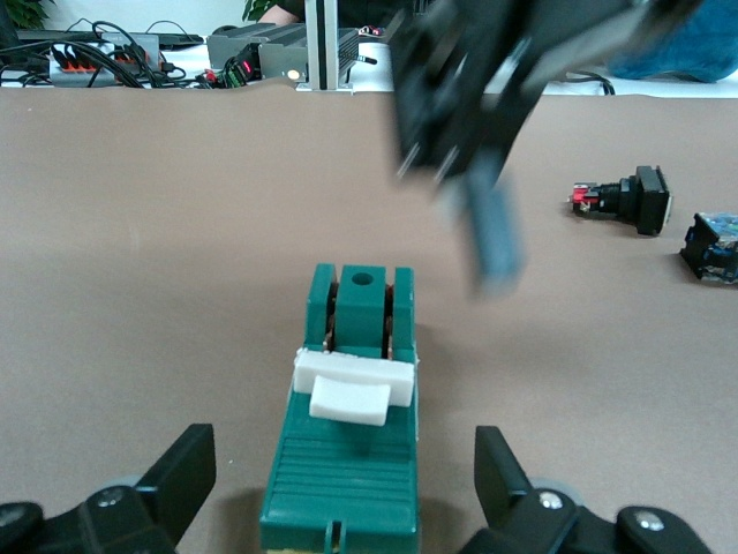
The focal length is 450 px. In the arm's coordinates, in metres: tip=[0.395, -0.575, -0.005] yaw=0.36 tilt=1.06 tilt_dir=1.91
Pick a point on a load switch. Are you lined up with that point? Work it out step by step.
Load switch: at (346, 444)
Spot straight below the gripper: (344, 451)
Error right in the picture ≈ 0.002 m
Error up in the picture ≈ -0.017 m
Picture right, in the arm's axes = (cos(yaw), sin(yaw)) = (cos(0.36), sin(0.36)) = (0.936, 0.352)
Picture up, in the arm's axes = (-sin(yaw), cos(yaw)) = (-0.352, 0.936)
Move = error right × picture right + error up × picture up = 0.002 × (0.936, 0.352) + (-0.017) × (-0.352, 0.936) = (0.008, -0.015) m
Target = tip + move = (0.395, -0.575) + (0.008, -0.015) = (0.403, -0.590) m
Length of the move = √(0.008² + (-0.015)²) = 0.017 m
Lined up (within 0.02 m)? 0.017 < 0.02, so yes
